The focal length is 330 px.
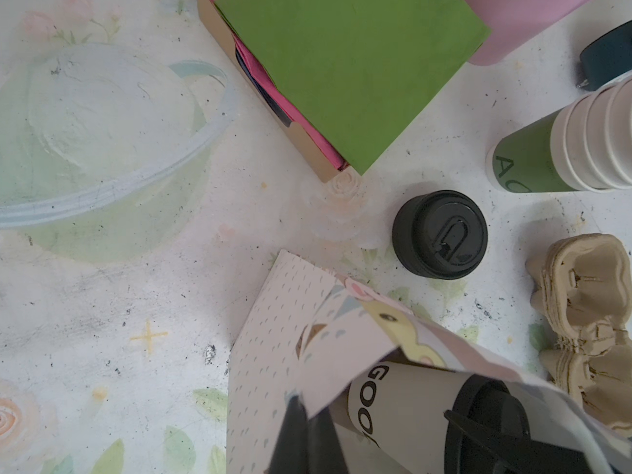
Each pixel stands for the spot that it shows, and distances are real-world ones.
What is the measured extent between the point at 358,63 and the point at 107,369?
36.3 centimetres

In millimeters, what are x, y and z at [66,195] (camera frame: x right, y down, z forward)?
(-232, -36, 297)

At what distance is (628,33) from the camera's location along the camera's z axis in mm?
377

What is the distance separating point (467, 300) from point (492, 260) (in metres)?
0.057

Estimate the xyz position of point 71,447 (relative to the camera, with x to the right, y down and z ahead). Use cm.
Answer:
(-22.5, 18.1, 29.9)

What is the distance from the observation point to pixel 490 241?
0.407m

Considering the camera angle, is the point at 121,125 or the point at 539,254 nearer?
the point at 121,125

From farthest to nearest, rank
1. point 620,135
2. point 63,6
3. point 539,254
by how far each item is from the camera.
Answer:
point 539,254, point 63,6, point 620,135

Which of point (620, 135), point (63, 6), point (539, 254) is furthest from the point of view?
point (539, 254)

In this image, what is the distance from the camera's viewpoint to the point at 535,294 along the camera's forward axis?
16.16 inches

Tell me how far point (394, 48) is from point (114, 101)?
0.909 feet

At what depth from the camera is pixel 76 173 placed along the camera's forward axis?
0.299m

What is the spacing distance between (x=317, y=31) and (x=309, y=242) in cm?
19.5

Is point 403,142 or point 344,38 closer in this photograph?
point 344,38

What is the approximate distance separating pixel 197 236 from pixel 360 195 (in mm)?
179

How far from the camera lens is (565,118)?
0.299 m

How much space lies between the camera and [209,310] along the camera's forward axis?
12.90 inches

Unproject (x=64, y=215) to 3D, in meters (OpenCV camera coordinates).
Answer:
(-0.233, -0.018, 0.297)

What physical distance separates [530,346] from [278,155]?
38.3cm

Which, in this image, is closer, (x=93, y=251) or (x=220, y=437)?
(x=93, y=251)

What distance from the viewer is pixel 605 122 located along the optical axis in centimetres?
26.4

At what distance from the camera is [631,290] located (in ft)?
1.249

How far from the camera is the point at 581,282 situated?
0.413 m
